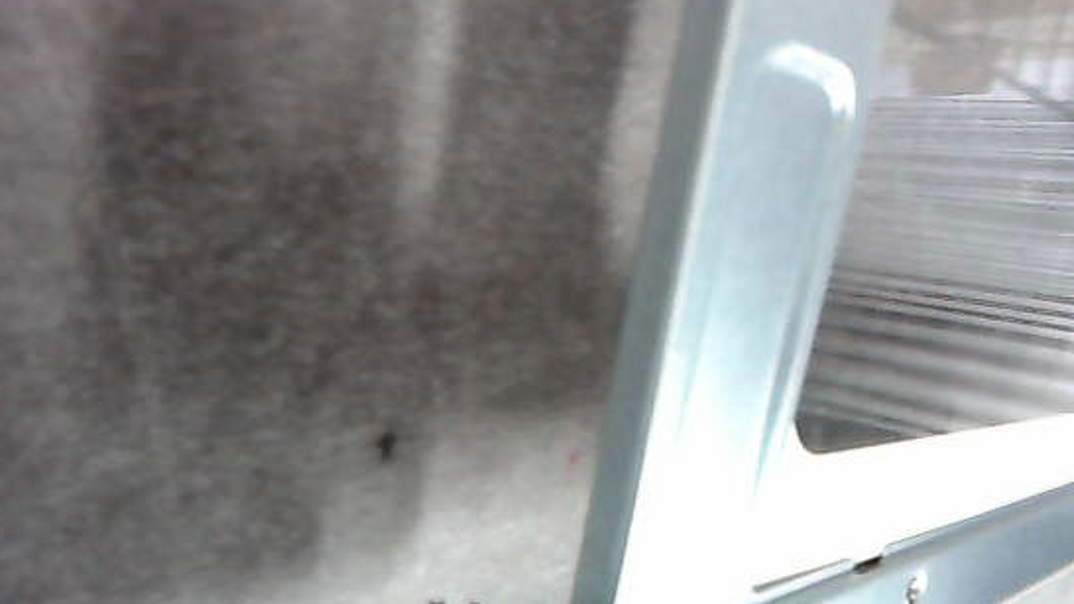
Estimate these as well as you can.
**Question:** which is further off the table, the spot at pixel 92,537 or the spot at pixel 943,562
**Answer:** The spot at pixel 943,562 is higher.

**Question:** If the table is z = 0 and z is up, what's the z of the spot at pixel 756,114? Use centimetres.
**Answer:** It's 4.4 cm up.

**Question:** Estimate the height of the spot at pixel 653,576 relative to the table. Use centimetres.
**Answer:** It's 4.7 cm up.

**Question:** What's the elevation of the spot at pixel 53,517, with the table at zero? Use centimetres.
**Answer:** Its height is 0.0 cm.

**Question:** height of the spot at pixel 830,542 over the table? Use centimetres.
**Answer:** It's 4.5 cm up.

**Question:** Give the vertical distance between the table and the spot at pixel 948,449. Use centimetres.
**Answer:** Its height is 4.5 cm.

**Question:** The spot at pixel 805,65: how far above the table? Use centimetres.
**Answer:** Its height is 4.4 cm.

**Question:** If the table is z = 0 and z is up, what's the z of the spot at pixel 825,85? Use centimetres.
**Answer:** Its height is 4.4 cm.

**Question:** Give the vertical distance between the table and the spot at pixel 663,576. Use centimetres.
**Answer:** Its height is 4.7 cm.

